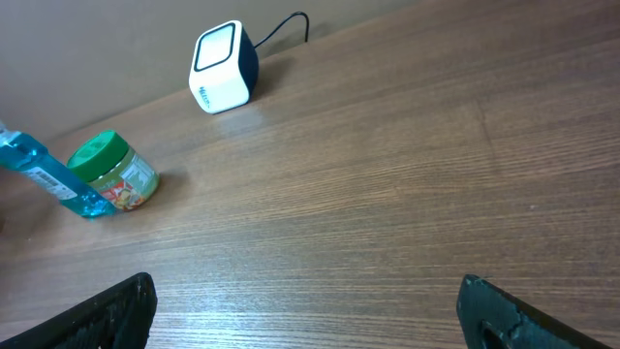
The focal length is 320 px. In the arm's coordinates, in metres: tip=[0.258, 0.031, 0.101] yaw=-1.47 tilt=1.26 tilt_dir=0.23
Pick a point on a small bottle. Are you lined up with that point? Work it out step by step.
Small bottle: pixel (26, 158)
Where the gripper would land if it went straight down: below the image
Offset right in the image ≈ -0.354 m
Offset up in the image ≈ 0.223 m
Image right, in the arm's axes = (cos(yaw), sin(yaw)) = (cos(-1.47), sin(-1.47)) = (0.101, -0.995)
Image up, in the arm's axes = (-sin(yaw), cos(yaw)) = (0.995, 0.101)
Move = offset right × image right + offset up × image up = -0.354 × (0.101, -0.995) + 0.223 × (0.995, 0.101) = (0.186, 0.375) m
Goal = tip + move = (0.258, 0.031) + (0.186, 0.375) = (0.444, 0.406) m
Distance to move = √(0.186² + 0.375²) = 0.419 m
Lined up (within 0.02 m)? 0.419 ≥ 0.02, so no
